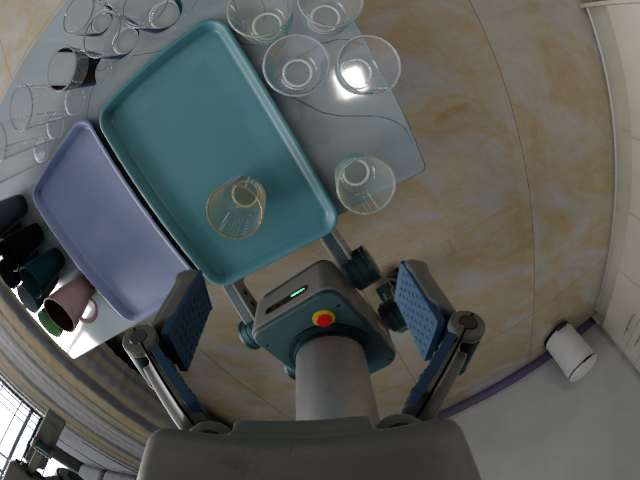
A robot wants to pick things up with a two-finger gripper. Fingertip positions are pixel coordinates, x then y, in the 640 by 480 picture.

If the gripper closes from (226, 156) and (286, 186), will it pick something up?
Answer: No

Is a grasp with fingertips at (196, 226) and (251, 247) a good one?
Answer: No

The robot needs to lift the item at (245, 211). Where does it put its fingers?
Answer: [[218, 177], [272, 209]]

